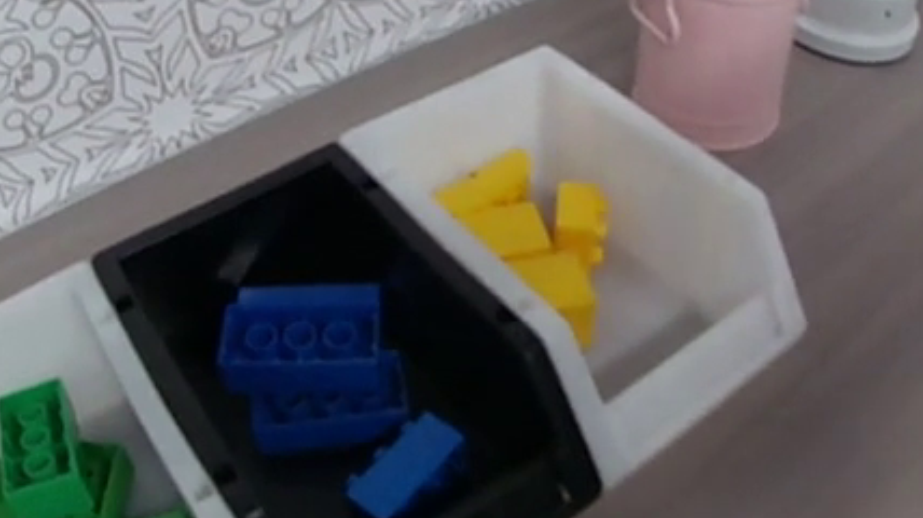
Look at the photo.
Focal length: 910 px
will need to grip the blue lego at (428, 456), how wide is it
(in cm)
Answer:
2.4 centimetres
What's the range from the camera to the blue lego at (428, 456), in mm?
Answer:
326 millimetres
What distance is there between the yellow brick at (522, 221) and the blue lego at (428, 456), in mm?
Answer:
130 millimetres
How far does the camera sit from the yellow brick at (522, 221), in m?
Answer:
0.417 metres
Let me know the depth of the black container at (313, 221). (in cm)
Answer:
39.4 centimetres
